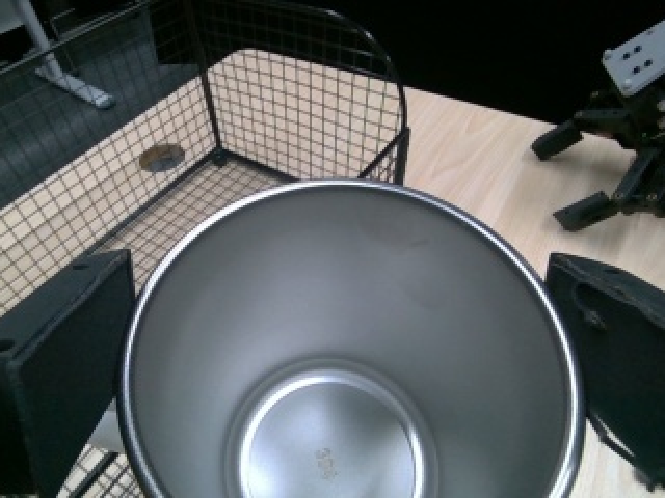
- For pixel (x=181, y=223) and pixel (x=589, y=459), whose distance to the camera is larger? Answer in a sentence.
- Pixel (x=181, y=223) lies farther out.
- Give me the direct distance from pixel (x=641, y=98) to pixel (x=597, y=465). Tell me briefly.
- Estimated: 25.4 centimetres.
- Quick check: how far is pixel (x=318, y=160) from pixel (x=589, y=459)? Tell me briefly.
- Looks like 33.0 centimetres.
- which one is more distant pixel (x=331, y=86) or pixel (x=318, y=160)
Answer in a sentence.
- Pixel (x=331, y=86) is the farther one.
